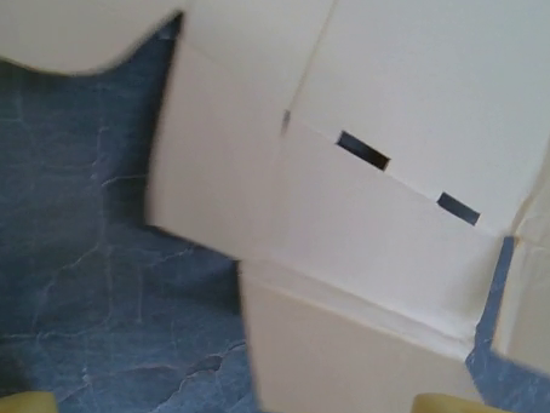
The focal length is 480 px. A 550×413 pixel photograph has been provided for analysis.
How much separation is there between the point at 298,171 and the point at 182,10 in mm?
51

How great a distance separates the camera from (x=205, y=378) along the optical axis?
12.1 cm

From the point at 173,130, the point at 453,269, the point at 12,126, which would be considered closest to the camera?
the point at 12,126

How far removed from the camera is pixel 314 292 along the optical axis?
0.141 m

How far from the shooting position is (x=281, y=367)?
13.6 centimetres

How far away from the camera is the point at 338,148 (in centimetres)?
14.1

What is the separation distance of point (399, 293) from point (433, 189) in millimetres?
36

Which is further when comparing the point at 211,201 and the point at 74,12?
the point at 211,201

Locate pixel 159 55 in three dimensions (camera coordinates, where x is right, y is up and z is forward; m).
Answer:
(-0.026, 0.034, 0.106)

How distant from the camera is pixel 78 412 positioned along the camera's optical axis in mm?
99

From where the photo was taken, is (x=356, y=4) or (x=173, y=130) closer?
(x=173, y=130)

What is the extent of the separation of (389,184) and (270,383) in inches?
2.75

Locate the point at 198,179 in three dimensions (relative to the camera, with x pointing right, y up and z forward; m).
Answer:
(-0.019, 0.006, 0.115)

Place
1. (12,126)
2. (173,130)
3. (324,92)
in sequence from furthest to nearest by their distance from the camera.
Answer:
(324,92) > (173,130) > (12,126)

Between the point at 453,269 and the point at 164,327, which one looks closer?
the point at 164,327

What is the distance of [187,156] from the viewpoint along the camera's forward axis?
113 millimetres

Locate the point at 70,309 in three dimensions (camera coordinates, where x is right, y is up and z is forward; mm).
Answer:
(-43, -22, 96)

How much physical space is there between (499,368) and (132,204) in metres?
0.216

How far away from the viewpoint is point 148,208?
0.351 feet

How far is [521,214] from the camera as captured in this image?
0.181m

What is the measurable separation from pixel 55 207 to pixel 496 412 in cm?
9.0

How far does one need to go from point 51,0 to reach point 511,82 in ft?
0.472

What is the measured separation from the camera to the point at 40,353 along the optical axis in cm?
9.3
